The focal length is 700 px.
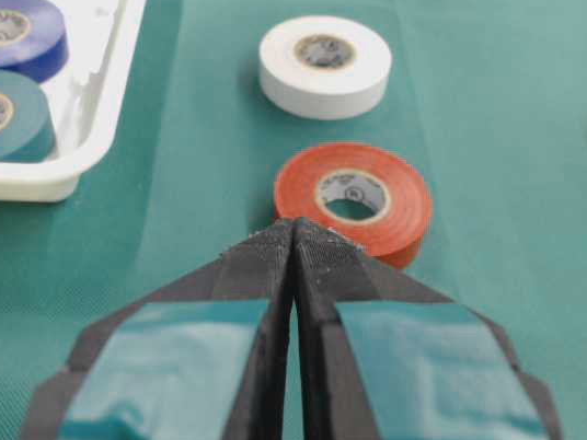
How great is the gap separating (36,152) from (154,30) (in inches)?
5.13

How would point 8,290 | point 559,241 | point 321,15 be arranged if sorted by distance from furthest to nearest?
point 321,15
point 559,241
point 8,290

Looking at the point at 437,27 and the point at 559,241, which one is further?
the point at 437,27

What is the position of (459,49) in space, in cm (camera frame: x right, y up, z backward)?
(9.4, 9.7, -39.7)

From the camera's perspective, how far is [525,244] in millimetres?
298

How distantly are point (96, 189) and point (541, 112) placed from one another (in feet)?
0.747

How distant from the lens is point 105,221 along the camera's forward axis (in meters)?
0.285

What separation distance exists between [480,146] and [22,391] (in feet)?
0.758

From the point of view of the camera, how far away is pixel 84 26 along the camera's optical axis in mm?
378

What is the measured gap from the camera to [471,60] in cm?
39.1

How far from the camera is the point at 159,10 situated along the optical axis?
397 millimetres

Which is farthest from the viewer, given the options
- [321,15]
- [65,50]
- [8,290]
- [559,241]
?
[321,15]

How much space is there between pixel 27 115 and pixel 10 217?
4.2cm

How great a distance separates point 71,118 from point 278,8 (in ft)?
0.489

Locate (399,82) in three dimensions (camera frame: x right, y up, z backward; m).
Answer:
(0.056, 0.073, -0.370)

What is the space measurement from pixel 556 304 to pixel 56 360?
0.191 meters

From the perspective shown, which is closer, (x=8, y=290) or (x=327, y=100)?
(x=8, y=290)

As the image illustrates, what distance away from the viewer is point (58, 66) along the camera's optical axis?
1.121ft

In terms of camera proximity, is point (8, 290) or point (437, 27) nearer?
point (8, 290)

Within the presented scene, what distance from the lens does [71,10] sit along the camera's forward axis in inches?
15.21

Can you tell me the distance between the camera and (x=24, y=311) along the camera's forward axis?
0.827ft

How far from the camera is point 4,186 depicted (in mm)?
262

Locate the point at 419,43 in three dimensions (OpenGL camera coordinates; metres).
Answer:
(0.072, 0.101, -0.398)
